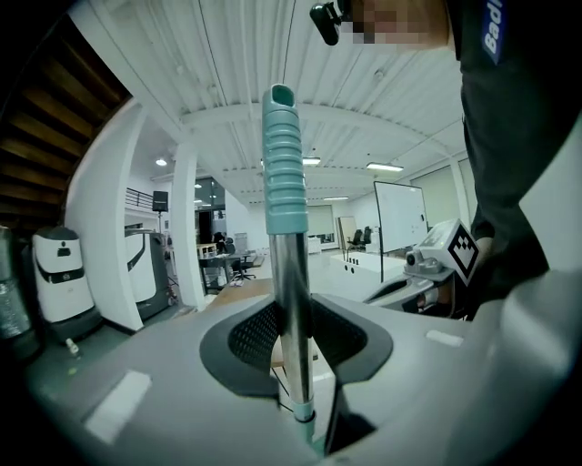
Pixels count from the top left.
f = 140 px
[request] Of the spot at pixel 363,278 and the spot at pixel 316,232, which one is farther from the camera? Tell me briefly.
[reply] The spot at pixel 316,232, I'd say.
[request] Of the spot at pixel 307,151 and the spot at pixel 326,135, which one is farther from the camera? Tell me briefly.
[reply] The spot at pixel 307,151, I'd say.
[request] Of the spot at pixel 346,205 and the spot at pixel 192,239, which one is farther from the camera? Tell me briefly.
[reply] The spot at pixel 346,205, I'd say.
